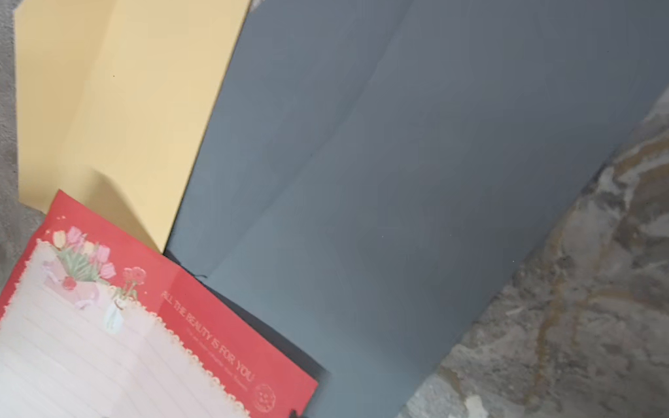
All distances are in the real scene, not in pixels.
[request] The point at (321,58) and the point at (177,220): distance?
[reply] 0.105m
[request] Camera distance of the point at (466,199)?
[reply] 0.185m
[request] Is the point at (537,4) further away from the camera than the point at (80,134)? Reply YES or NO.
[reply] NO
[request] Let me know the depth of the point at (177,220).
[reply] 0.220m
